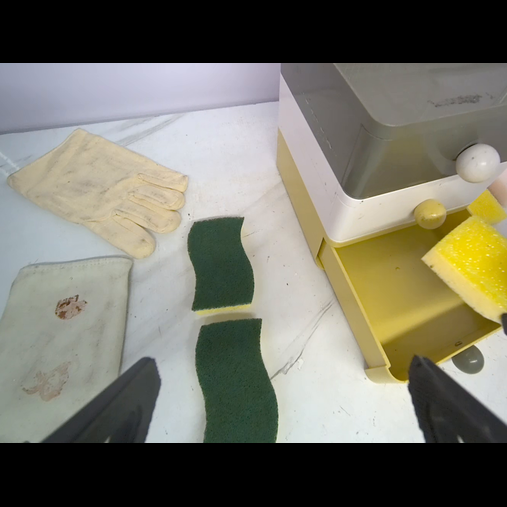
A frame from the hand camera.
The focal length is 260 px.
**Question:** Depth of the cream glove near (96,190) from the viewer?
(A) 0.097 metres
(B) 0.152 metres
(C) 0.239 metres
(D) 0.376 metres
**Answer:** (D) 0.376 metres

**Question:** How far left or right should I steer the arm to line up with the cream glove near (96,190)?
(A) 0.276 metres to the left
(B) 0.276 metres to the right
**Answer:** (A) 0.276 metres to the left

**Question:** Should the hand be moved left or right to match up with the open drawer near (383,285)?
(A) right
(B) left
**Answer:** (A) right

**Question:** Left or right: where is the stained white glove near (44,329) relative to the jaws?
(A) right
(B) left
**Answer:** (B) left

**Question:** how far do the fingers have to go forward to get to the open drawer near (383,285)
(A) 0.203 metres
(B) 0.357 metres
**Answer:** (A) 0.203 metres

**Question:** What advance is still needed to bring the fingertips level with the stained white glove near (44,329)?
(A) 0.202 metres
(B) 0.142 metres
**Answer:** (B) 0.142 metres

